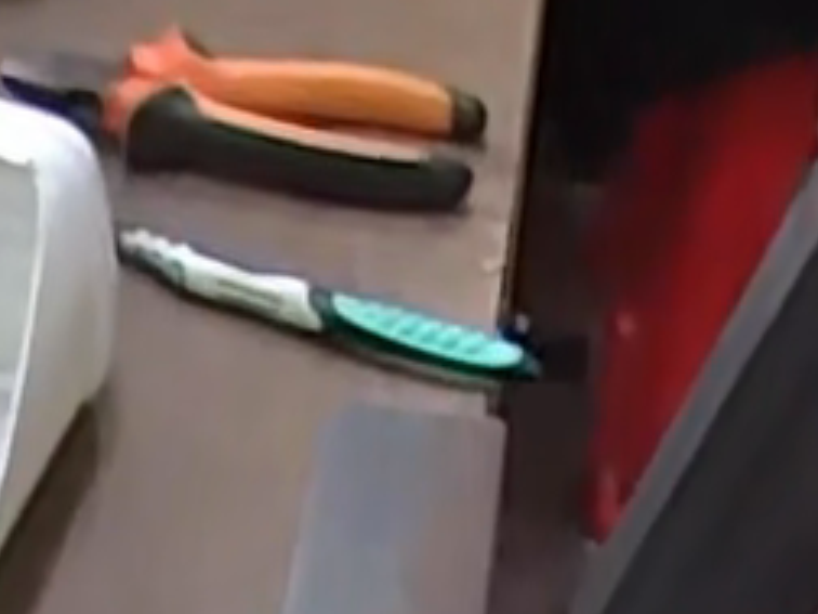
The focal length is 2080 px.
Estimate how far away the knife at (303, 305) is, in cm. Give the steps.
Edges: (118, 253), (540, 373)
Actual span across the line of sight ≈ 12.4 cm
Span in pixels = √((540 - 118)² + (373 - 253)²) = 439 px
Distance = focal length × actual span / span in pixels = 2080 × 12.4 / 439 = 58.8 cm
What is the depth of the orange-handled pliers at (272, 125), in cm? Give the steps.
Edges: (0, 76), (477, 149)
Actual span across the line of sight ≈ 15.1 cm
Span in pixels = √((477 - 0)² + (149 - 76)²) = 483 px
Distance = focal length × actual span / span in pixels = 2080 × 15.1 / 483 = 65.0 cm
